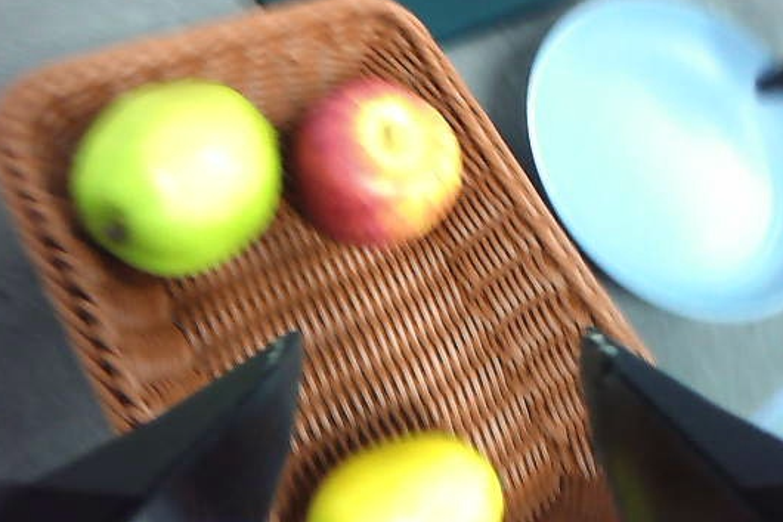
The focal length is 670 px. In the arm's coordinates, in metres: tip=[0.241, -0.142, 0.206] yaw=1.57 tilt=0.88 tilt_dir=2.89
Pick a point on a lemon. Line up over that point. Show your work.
Lemon: pixel (402, 504)
Where the gripper would land: (335, 477)
Gap right in the picture ~ 0.024 m
Gap up in the picture ~ -0.010 m
Picture right, in the arm's axes = (cos(yaw), sin(yaw)) = (cos(1.57), sin(1.57)) = (0.001, 1.000)
Picture up, in the arm's axes = (-sin(yaw), cos(yaw)) = (-1.000, 0.001)
Move = gap right * picture right + gap up * picture up = 0.024 * (0.001, 1.000) + (-0.010) * (-1.000, 0.001) = (0.010, 0.024) m
Goal = tip + move = (0.241, -0.142) + (0.010, 0.024) = (0.251, -0.118) m
Length of the move = sqrt(0.010**2 + 0.024**2) = 0.026 m
Lined up to begin with (within 0.02 m)? 0.026 >= 0.02, so no
